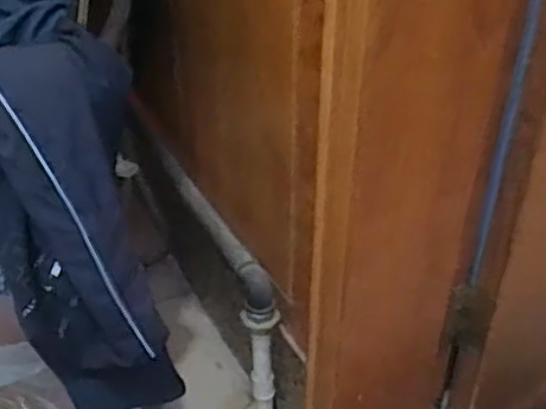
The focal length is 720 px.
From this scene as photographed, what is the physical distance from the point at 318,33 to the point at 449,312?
43.7cm

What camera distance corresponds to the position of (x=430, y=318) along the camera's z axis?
36.40 inches

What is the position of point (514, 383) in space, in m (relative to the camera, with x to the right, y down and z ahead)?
(0.342, 0.259, 1.064)

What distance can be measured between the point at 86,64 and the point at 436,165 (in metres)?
0.382

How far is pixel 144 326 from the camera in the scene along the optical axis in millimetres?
785

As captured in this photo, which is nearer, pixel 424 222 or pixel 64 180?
pixel 64 180

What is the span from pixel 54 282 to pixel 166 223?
0.665 metres

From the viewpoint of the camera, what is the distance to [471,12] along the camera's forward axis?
0.712 metres

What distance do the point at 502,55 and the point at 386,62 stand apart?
141 mm

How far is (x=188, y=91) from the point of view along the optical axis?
116.5 centimetres

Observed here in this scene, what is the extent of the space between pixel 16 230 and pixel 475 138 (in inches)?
19.45

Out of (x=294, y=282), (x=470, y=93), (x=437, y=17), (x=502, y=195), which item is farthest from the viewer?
(x=294, y=282)

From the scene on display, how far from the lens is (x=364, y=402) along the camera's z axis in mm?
966

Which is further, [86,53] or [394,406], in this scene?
[394,406]

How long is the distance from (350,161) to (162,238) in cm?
75.8

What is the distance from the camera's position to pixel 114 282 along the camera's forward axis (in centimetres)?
75.0

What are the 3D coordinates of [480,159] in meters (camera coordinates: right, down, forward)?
(0.223, -0.047, 0.824)

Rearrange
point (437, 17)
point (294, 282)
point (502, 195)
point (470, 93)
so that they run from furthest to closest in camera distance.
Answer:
point (294, 282)
point (502, 195)
point (470, 93)
point (437, 17)

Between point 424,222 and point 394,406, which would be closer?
point 424,222

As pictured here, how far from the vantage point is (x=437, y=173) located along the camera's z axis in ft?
2.648

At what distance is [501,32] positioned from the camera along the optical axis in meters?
0.740

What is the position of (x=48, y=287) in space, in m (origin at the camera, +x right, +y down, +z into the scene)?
(-0.244, 0.090, 0.756)

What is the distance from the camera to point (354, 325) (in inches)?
33.31
